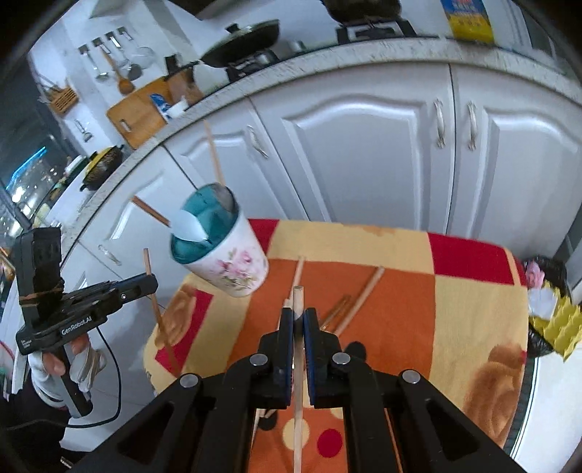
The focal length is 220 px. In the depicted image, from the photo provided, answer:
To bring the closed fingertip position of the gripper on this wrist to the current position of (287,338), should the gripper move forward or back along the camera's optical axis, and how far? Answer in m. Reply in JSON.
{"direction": "back", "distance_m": 0.043}

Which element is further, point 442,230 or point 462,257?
point 442,230

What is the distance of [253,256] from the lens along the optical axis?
31.5 cm

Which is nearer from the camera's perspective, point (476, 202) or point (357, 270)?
point (357, 270)

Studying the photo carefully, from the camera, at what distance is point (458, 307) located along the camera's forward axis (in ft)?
0.68

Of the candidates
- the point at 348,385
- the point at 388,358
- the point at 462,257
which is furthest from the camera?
the point at 462,257

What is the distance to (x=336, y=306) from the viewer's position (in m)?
0.28

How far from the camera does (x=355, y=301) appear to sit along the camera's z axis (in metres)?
0.27

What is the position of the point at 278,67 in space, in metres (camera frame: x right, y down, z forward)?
(-0.030, -0.375, 0.323)

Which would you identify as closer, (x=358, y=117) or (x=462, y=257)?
(x=462, y=257)

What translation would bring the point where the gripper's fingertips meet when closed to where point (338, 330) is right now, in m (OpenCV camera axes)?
(0.052, 0.048, 0.123)

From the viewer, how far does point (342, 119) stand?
0.41m

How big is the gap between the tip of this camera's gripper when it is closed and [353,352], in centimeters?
14.2

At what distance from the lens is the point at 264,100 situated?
0.42 meters

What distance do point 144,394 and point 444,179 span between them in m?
1.28

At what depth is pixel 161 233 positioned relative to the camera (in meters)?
0.73

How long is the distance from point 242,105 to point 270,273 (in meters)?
0.42

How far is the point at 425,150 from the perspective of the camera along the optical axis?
379mm

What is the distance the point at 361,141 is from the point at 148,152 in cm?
70.1

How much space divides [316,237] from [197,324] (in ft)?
0.82

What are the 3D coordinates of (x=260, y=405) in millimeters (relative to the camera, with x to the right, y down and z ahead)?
(-11, 50, 64)

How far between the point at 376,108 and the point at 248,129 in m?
0.33

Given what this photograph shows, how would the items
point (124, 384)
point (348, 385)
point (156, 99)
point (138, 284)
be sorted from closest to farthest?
point (348, 385) < point (138, 284) < point (124, 384) < point (156, 99)

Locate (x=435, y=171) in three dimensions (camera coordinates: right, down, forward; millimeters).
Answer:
(321, -196, 408)

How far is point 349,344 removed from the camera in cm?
24.0

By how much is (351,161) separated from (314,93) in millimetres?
187

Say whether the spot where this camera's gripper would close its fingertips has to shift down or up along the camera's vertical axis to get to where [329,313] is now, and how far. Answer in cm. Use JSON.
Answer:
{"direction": "down", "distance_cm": 3.3}
